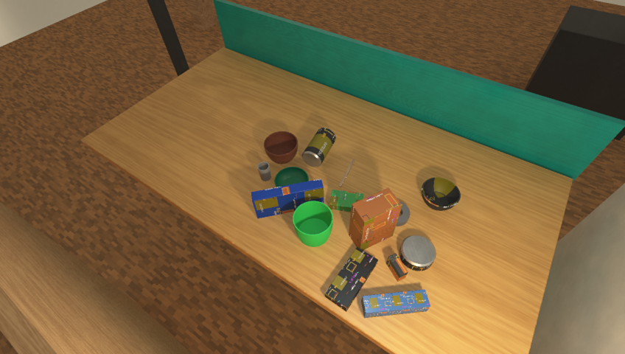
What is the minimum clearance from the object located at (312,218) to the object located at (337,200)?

3.8 centimeters

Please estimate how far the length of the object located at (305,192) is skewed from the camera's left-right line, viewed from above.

12 degrees

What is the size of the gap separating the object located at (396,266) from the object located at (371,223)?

5.6 centimeters

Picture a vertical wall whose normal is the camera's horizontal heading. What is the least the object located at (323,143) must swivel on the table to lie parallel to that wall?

64 degrees

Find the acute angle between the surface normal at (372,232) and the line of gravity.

90 degrees

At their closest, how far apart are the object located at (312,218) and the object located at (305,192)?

2.7 centimeters

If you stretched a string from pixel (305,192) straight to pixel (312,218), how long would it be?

8.6 centimeters

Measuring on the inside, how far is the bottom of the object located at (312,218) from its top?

7.1 centimeters

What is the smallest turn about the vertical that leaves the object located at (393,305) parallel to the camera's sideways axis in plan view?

5 degrees

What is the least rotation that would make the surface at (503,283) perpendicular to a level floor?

90 degrees

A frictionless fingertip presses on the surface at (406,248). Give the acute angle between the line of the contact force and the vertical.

3 degrees

